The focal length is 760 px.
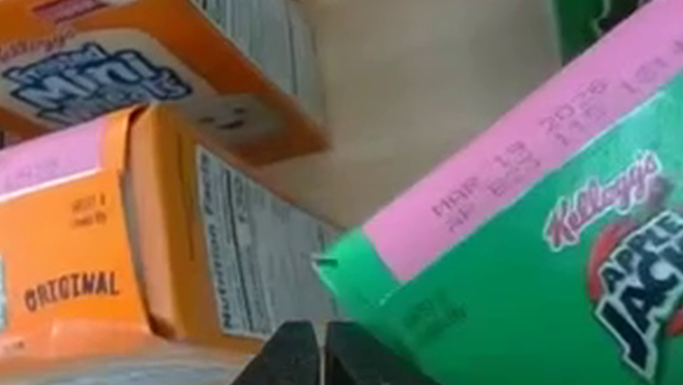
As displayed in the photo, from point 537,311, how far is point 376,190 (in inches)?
5.24

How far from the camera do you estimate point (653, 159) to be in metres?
0.104

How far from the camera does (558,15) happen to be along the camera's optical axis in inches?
6.53

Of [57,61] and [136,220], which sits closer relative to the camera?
[136,220]

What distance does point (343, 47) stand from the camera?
250mm

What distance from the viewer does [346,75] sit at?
247 mm

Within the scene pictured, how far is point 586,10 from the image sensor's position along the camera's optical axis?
0.544 ft

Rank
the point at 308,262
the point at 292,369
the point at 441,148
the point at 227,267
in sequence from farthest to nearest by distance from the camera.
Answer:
1. the point at 441,148
2. the point at 308,262
3. the point at 227,267
4. the point at 292,369

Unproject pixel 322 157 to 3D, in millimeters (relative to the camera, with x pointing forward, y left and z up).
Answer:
(243, 7, 11)

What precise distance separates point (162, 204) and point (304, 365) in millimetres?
45

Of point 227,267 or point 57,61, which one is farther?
point 57,61

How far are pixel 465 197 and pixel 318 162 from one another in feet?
0.448

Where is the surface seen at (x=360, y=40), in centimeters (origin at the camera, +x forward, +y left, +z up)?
(24.9, -0.5, 4.9)

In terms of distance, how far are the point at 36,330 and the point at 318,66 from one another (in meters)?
0.151

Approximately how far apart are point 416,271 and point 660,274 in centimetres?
3.1

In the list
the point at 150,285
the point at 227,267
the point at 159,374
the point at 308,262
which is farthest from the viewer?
the point at 308,262

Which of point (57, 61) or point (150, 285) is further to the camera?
point (57, 61)

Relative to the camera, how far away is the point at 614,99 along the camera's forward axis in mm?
106

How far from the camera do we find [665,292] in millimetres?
103

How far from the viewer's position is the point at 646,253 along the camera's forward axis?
104mm

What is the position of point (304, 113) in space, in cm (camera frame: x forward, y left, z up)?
(22.0, 1.1, 2.3)

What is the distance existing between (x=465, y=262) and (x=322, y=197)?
13.6cm

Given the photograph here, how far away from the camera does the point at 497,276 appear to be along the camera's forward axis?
10.6 cm
